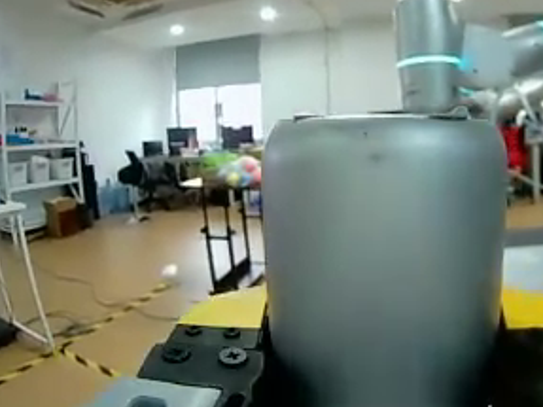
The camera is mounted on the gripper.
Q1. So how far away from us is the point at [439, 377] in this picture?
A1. Looks like 0.2 feet.

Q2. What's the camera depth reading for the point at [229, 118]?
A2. It's 18.0 feet away.

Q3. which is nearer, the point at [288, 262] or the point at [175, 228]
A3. I'd say the point at [288, 262].

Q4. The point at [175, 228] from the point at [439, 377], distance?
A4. I'd say 14.9 feet.

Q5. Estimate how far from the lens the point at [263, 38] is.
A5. I'd estimate 16.8 feet.

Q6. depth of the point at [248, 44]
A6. I'd say 17.1 feet.

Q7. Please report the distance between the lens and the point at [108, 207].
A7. The camera is 17.4 feet from the point at [108, 207].

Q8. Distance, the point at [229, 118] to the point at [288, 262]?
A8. approx 18.2 feet

